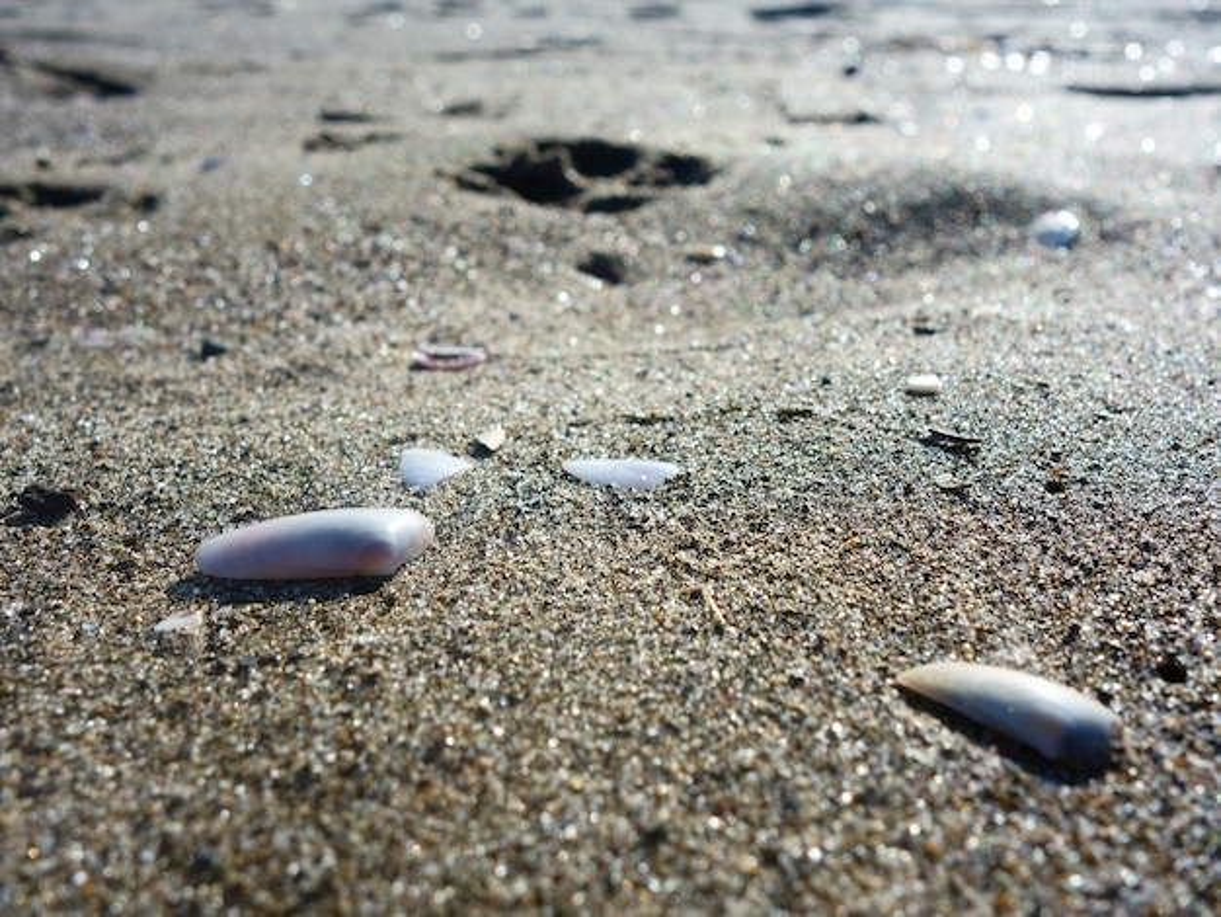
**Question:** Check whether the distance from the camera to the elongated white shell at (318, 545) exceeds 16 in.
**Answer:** Nope

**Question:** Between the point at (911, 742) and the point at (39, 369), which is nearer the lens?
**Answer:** The point at (911, 742)

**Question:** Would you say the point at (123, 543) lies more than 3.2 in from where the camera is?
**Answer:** Yep

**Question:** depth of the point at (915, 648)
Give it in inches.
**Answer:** 6.5 in

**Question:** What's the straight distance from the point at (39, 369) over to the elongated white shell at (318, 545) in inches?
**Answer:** 3.4 in

